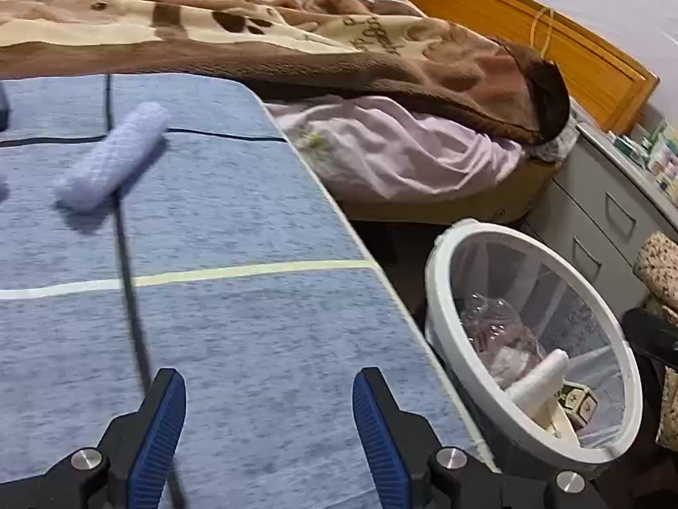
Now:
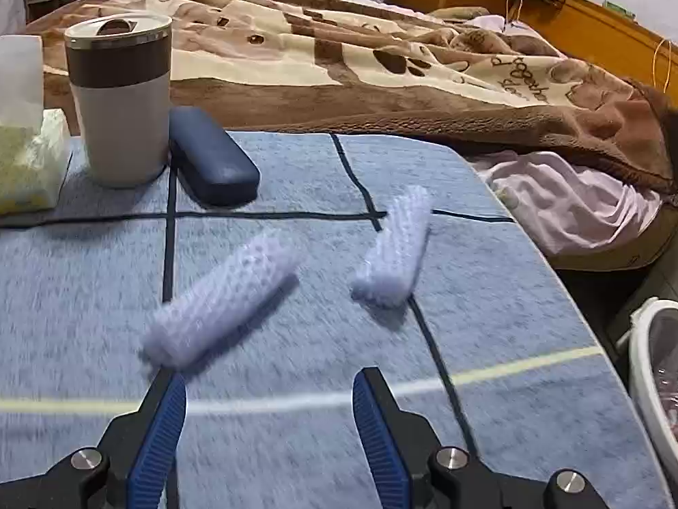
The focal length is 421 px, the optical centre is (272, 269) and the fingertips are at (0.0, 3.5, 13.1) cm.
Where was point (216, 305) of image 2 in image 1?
out of view
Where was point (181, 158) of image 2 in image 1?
out of view
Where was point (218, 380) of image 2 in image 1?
out of view
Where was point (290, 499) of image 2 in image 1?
out of view
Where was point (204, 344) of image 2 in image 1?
out of view
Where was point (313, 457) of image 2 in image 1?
out of view
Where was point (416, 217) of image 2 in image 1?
[136, 129]
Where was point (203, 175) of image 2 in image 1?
out of view
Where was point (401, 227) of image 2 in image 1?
[114, 138]
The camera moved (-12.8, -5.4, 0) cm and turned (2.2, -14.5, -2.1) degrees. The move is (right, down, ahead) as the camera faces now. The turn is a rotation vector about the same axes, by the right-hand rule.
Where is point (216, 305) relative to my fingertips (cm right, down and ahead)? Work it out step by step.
Match in image 1: out of view, so can't triangulate
Depth ≈ 22.6 cm
Right of the camera = (x − centre x) × depth ÷ focal length = (216 − 272) × 22.6 ÷ 421 = -3.0 cm
Down from the camera = (y − centre y) × depth ÷ focal length = (305 − 269) × 22.6 ÷ 421 = 1.9 cm
From the fingertips = (right, down, depth) − fingertips = (-3.0, 1.9, 22.6) − (0.0, 3.5, 13.1) = (-3.0, -1.6, 9.5) cm
Between the fingers? no
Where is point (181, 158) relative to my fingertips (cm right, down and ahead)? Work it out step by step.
Match in image 1: out of view, so can't triangulate
Depth ≈ 34.7 cm
Right of the camera ≈ -7.8 cm
Down from the camera ≈ -9.5 cm
From the fingertips = (right, down, depth) − fingertips = (-7.8, -9.5, 34.7) − (0.0, 3.5, 13.1) = (-7.8, -13.0, 21.6) cm
Between the fingers? no
